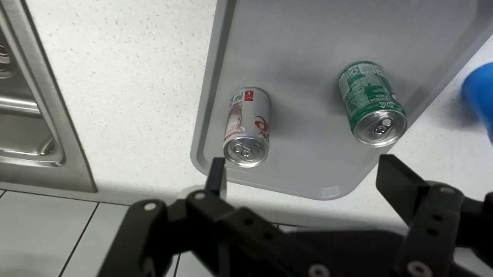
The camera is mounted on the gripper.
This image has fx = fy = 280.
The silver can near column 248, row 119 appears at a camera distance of 337 mm.
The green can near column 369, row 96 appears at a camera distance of 304 mm.
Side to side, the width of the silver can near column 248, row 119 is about 52 mm.
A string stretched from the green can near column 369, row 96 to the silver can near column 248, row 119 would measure 137 mm.
